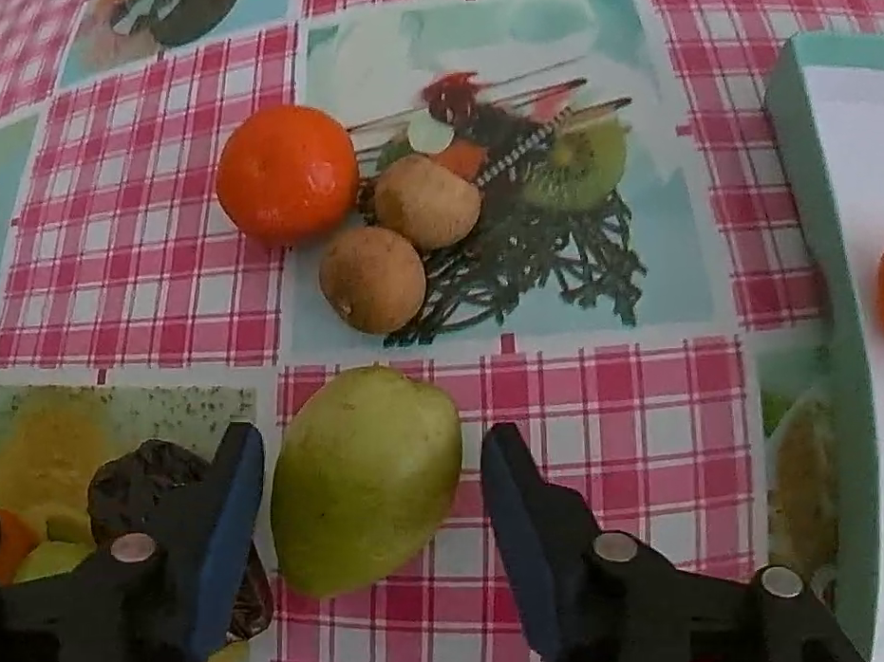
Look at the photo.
**Question:** To move the green pear located at x=366, y=473 onto the spot where the tangerine located at x=287, y=174 is, which way and how far in camera left/right, up/down and forward/back? (Unit: m)
**Answer:** 0.020 meters to the left, 0.063 meters up and 0.039 meters forward.

**Question:** Is the tangerine located at x=287, y=174 wider than what fits between fingers that open to 0.017 meters? Answer yes or no.
**Answer:** Yes.

**Question:** If the gripper fingers can only open to 0.02 meters, is the green pear located at x=366, y=473 narrow enough to fit between them? Answer yes or no.
**Answer:** No.

